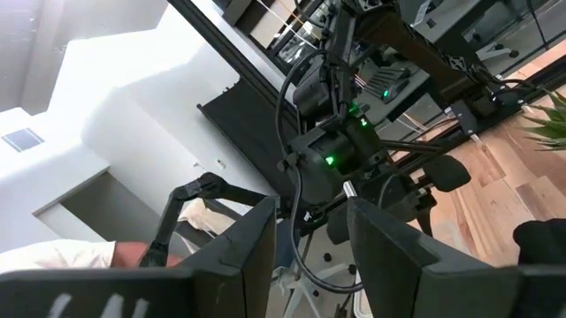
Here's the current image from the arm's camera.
Relative to the gripper, how far over to the left or right is the succulent?
=> 340 millimetres right
Tell me the along-axis distance from the gripper's tips to the succulent.
=> 275 millimetres
